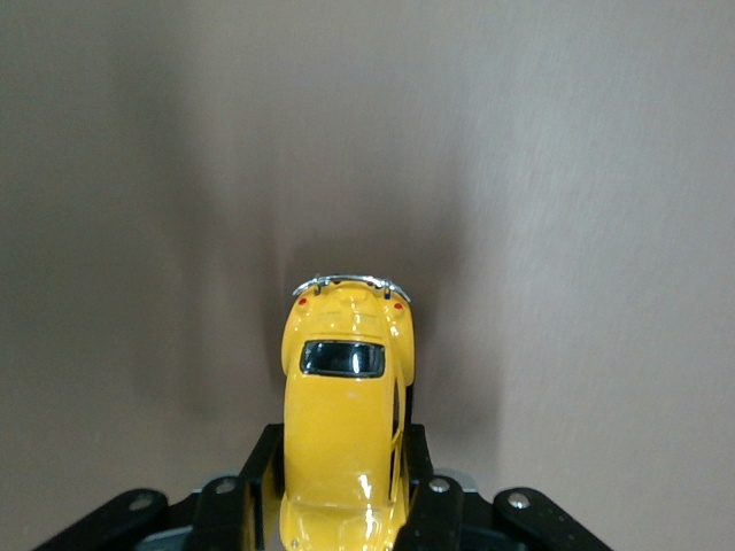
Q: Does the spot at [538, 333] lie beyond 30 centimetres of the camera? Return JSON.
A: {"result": false}
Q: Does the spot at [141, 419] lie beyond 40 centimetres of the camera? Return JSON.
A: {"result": false}
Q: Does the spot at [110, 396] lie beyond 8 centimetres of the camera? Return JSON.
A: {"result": true}
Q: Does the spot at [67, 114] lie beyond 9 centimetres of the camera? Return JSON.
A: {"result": true}
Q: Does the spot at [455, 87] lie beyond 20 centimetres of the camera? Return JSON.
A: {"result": false}
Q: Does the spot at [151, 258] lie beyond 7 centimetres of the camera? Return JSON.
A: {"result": true}
